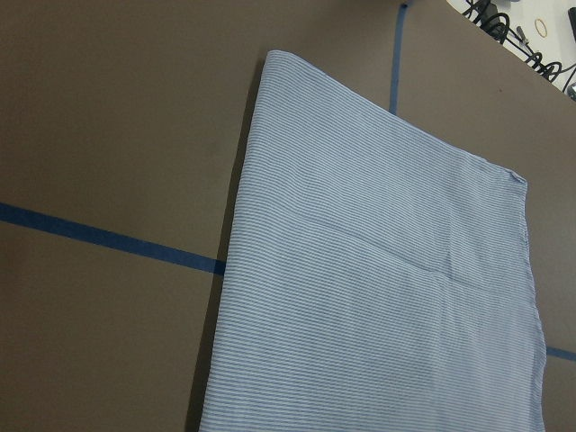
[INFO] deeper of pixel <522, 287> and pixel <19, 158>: Pixel <522, 287>.
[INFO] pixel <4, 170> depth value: 24.0 cm.
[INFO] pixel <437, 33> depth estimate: 49.5 cm.
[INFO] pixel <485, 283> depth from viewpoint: 43.8 cm.
